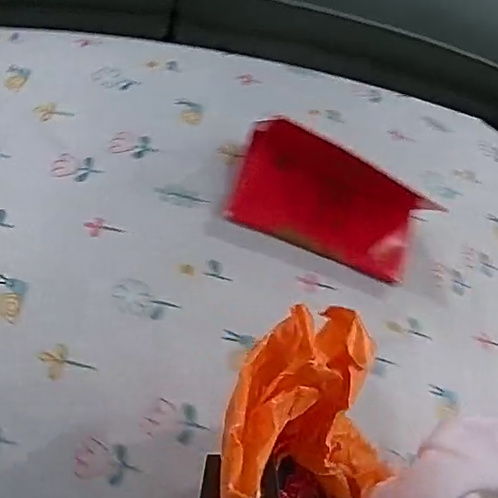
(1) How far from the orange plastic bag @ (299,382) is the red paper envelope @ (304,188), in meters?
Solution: Around 0.161 meters.
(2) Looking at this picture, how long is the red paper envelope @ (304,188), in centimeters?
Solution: Around 9.2 centimeters.
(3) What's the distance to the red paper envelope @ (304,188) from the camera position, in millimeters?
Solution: Around 256 millimeters.
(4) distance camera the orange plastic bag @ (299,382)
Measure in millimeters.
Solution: Around 117 millimeters.
